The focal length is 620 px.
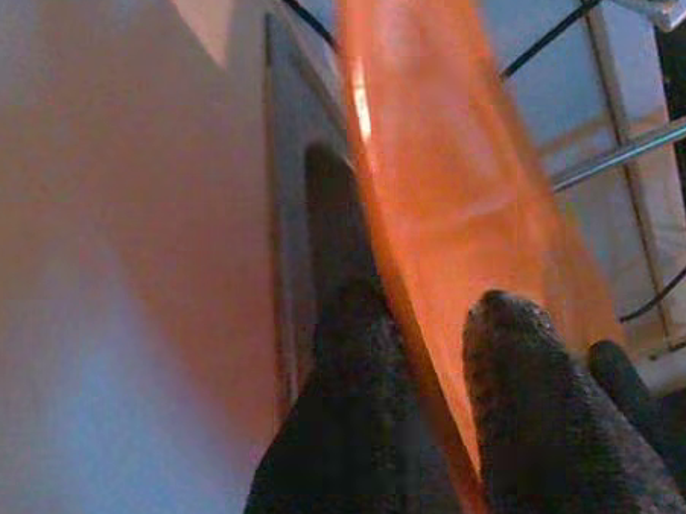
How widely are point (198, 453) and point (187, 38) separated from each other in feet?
0.579

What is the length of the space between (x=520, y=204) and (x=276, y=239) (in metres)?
0.096

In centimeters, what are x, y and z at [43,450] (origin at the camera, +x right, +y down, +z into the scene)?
(-5.1, 3.3, 10.7)

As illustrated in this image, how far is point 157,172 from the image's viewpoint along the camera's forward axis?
0.182 meters

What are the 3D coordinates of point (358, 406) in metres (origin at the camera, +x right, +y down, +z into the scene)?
(0.002, 0.017, 0.070)

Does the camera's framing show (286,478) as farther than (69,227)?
No

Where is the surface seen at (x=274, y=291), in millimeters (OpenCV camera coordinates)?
(-24, 12, 218)

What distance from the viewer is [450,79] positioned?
7.90 inches

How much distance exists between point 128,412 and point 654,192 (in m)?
0.588

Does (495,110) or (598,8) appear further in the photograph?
(598,8)

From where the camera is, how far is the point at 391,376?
0.245ft

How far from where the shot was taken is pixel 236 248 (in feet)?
0.679

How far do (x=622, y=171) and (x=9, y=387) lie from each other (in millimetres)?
599

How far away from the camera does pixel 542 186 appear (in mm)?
265

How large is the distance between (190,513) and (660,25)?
1.516 feet

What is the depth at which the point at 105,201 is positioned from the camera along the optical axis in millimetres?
155

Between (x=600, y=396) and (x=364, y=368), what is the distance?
0.094 ft

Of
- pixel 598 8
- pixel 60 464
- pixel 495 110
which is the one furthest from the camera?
pixel 598 8

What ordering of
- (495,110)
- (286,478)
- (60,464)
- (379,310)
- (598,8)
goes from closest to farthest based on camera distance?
(286,478)
(379,310)
(60,464)
(495,110)
(598,8)

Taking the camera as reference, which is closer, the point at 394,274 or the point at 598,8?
the point at 394,274

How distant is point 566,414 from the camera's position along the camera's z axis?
6.7 centimetres

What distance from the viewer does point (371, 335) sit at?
82 mm

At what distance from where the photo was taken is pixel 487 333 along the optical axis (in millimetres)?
84
